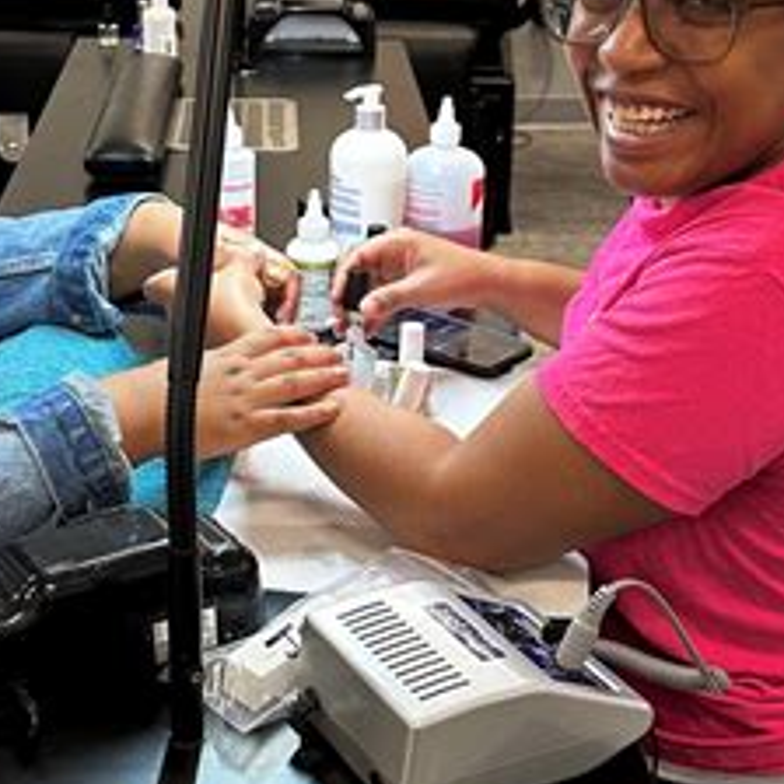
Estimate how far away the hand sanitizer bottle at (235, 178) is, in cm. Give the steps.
Edge pixels: (231, 103), (231, 228)
Real span ≈ 13.0 cm
Span in the image = 228 - 103 = 125 px
Focal length ≈ 1750 px
Depth = focal length × real span / span in the image = 1750 × 13.0 / 125 = 182.0 cm
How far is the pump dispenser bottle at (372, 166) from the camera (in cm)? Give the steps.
Edge pixels: (367, 83), (361, 243)
Real span ≈ 16.2 cm
Span in the image = √((367 - 361)² + (243 - 83)²) = 160 px
Depth = focal length × real span / span in the image = 1750 × 16.2 / 160 = 177.2 cm
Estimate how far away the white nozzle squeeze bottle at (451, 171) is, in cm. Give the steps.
Edge pixels: (449, 96), (444, 239)
Real span ≈ 14.4 cm
Span in the image = √((449 - 444)² + (239 - 96)²) = 143 px
Depth = focal length × real span / span in the image = 1750 × 14.4 / 143 = 176.2 cm
